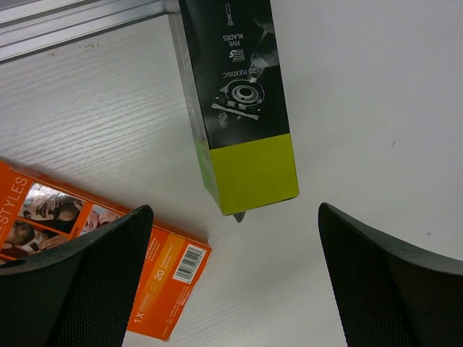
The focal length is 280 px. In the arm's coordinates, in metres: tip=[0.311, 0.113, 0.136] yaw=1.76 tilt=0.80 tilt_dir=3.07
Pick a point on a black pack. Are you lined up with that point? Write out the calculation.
Black pack: pixel (242, 101)
Where the gripper would land if lowered vertically: (219, 198)
Error right in the picture ≈ 0.015 m
Error up in the picture ≈ 0.060 m
Picture right, in the arm's axes = (cos(yaw), sin(yaw)) = (cos(1.76), sin(1.76)) = (-0.188, 0.982)
Picture up, in the arm's axes = (-sin(yaw), cos(yaw)) = (-0.982, -0.188)
Move = error right × picture right + error up × picture up = 0.015 × (-0.188, 0.982) + 0.060 × (-0.982, -0.188) = (-0.062, 0.003) m
Target = tip + move = (0.311, 0.113) + (-0.062, 0.003) = (0.249, 0.116) m
Length of the move = √((-0.062)² + 0.003²) = 0.062 m
Lined up (within 0.02 m)? 0.062 ≥ 0.02, so no
